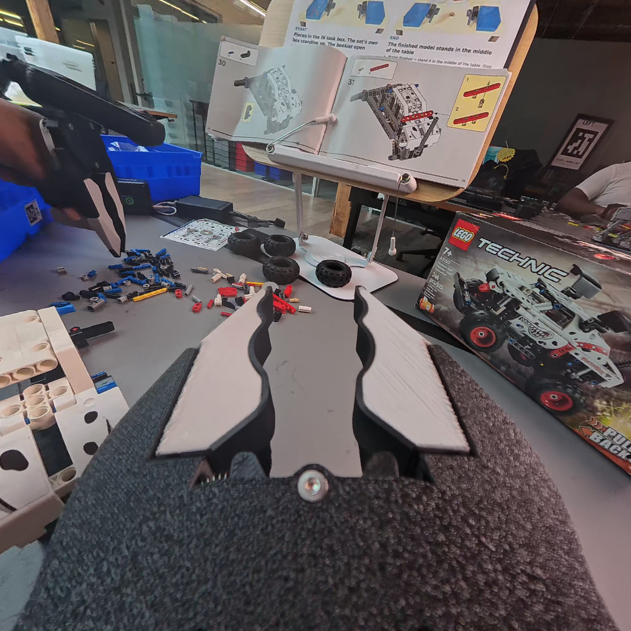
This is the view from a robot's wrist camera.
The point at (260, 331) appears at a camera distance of 10.1 cm.
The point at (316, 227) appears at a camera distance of 286.3 cm.
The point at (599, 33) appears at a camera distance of 226.4 cm.
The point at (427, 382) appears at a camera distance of 7.9 cm.
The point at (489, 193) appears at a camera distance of 160.7 cm.
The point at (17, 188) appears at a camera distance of 36.2 cm.
